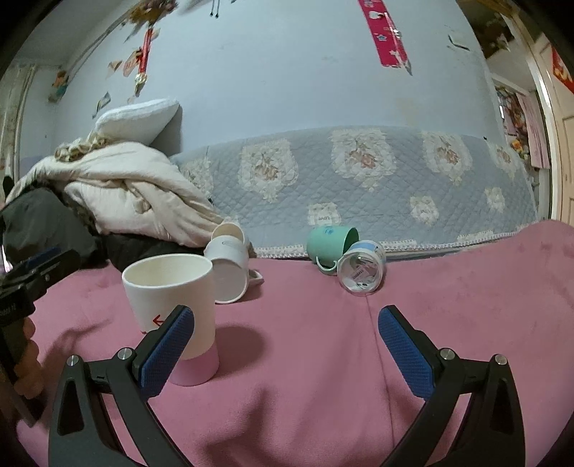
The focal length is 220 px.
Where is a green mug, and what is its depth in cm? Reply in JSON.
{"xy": [329, 242], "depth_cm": 42.8}
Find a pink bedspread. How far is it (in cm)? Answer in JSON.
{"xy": [307, 386], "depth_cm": 16.9}
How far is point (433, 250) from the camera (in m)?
0.481
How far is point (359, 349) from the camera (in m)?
0.227
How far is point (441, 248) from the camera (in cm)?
47.7
